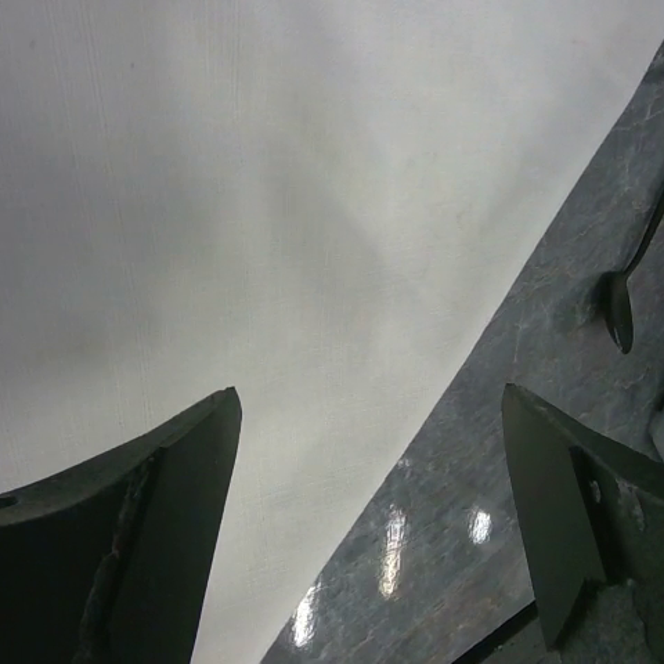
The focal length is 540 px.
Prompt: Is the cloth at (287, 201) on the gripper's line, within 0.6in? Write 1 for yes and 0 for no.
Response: 0

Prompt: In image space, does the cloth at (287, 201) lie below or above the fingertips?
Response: above

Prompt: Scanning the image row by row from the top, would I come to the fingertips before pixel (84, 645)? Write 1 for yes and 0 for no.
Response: 1

